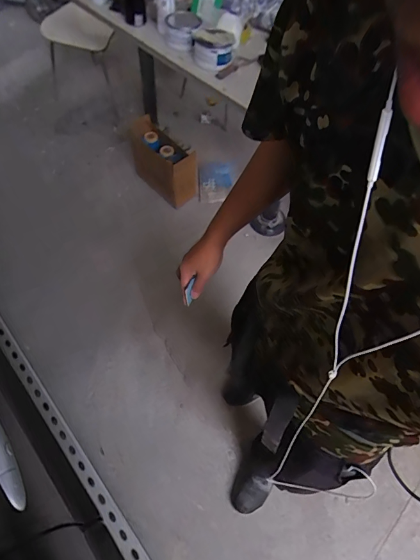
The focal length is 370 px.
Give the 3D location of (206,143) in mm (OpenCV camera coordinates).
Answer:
(-20, -775, 2096)

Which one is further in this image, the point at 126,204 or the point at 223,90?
the point at 126,204

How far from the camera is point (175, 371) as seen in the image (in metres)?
1.44

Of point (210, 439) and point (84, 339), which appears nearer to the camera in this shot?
point (210, 439)

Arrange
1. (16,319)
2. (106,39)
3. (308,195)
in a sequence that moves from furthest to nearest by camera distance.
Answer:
(106,39)
(16,319)
(308,195)

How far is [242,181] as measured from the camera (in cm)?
59.7

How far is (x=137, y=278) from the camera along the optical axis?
5.218 feet

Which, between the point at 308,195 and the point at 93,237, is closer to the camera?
the point at 308,195

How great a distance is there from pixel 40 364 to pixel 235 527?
2.888 ft

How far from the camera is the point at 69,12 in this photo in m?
1.91

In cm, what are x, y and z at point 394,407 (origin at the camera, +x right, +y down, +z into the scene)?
(15.9, 10.9, 31.7)

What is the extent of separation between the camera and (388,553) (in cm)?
115.1

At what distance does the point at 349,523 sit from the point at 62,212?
5.609ft

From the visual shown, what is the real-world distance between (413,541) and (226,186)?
63.43 inches

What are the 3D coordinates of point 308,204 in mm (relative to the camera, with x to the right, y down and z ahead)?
(86, -66, 321)

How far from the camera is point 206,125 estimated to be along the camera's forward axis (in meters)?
2.23

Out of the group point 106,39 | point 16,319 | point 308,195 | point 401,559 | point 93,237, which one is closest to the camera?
point 308,195

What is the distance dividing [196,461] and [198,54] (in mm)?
1423

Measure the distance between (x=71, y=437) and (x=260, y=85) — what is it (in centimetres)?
100.8

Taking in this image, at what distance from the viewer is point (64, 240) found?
1718mm

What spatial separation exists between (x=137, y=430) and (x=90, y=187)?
1.24 m

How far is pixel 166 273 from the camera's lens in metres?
1.60

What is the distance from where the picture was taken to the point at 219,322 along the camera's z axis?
158.1 centimetres
